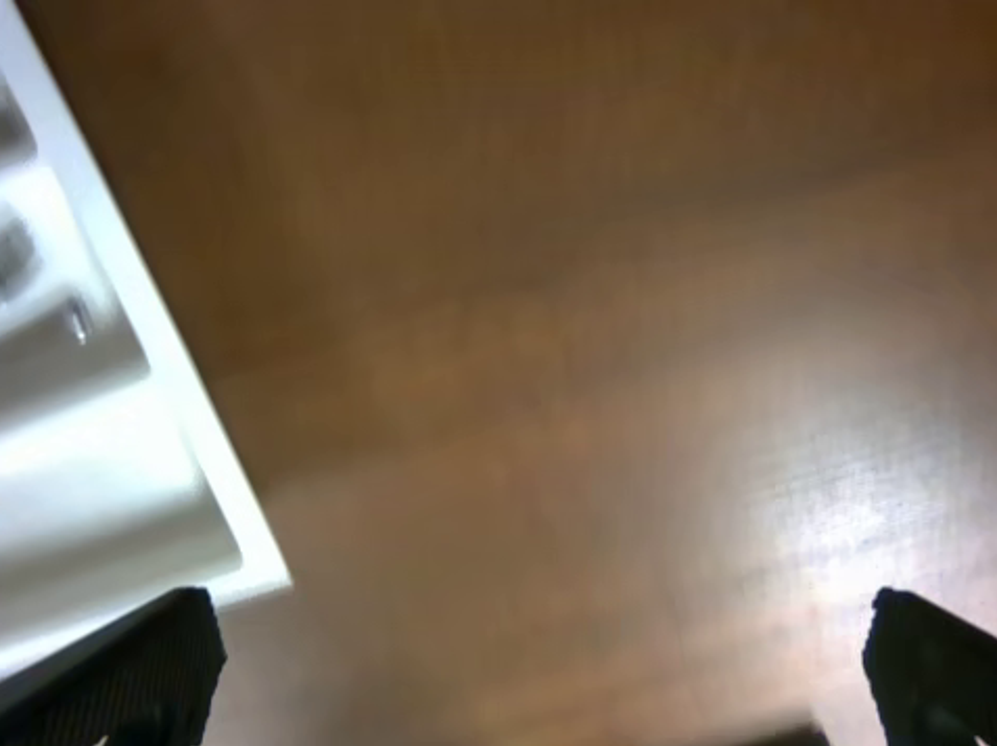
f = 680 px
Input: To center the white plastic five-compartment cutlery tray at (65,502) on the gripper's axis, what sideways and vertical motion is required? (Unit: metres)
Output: 0.262 m to the left, 0.148 m down
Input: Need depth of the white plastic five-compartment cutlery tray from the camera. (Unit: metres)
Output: 0.372 m
